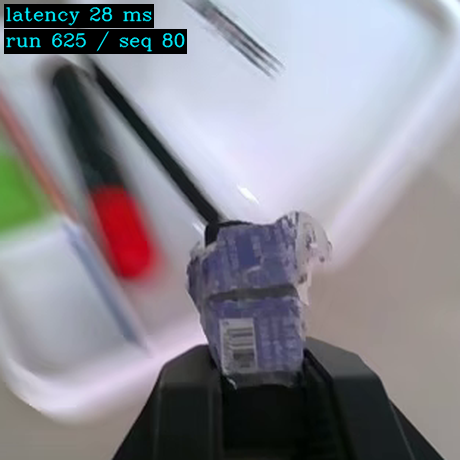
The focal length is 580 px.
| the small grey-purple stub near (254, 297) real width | 0.019 m |
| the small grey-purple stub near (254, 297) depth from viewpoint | 0.085 m |
